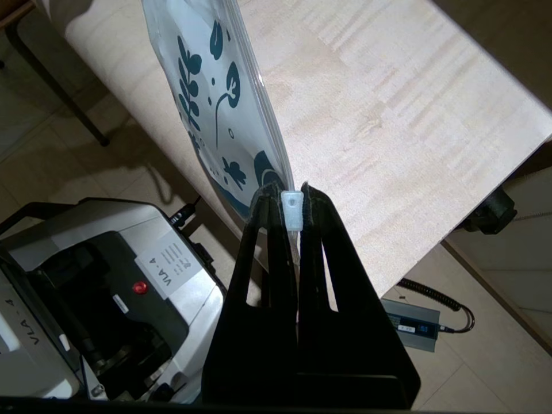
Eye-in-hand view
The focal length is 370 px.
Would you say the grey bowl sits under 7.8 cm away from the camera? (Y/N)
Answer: No grey bowl in view, so I can't say.
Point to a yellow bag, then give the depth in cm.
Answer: I can't answer that: there isn't a yellow bag in the photo.
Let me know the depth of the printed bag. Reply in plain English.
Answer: From the look of it, the printed bag is 14.3 cm from the camera.
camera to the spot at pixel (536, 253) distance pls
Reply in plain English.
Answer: In this image, the depth of the spot at pixel (536, 253) is roughly 75.6 cm.
